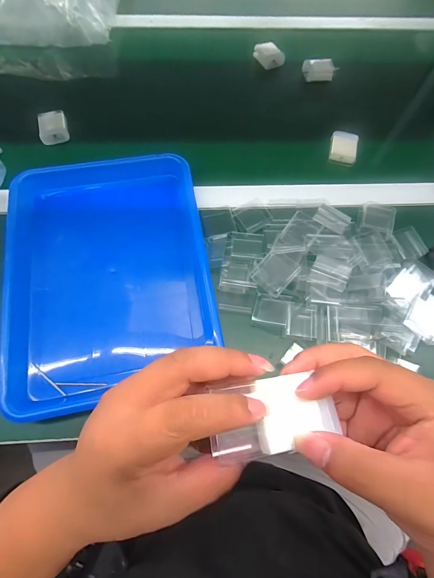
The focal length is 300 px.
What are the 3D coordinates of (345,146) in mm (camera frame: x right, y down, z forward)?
(207, -231, 478)

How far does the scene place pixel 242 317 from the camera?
388 mm

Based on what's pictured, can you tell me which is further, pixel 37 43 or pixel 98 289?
pixel 37 43

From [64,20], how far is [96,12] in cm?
5.9

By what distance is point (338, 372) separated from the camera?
6.53 inches

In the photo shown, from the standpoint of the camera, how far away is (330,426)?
17.3 cm

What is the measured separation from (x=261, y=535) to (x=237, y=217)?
0.366 m

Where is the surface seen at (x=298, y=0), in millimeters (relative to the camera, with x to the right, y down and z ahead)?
(190, -671, 688)

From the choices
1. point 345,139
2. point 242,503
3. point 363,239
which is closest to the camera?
point 242,503

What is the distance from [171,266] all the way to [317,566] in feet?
1.144

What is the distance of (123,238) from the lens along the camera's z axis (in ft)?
1.394

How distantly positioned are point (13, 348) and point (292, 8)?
87.9 cm

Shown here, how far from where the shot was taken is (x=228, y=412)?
5.77 inches

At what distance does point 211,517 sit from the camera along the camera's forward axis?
28.6 cm

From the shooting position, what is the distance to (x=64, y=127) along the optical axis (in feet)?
1.566

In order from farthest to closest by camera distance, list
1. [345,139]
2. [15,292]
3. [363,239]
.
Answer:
[345,139] > [363,239] > [15,292]

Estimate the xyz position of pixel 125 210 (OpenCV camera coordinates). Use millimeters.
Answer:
(-136, -117, 440)

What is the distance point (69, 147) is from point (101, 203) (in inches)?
5.64

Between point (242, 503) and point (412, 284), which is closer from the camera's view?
point (242, 503)

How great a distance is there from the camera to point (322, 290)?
38.5 centimetres

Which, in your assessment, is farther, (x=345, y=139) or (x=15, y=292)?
(x=345, y=139)

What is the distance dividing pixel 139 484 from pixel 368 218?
44.1 centimetres

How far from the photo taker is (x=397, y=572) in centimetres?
22.9
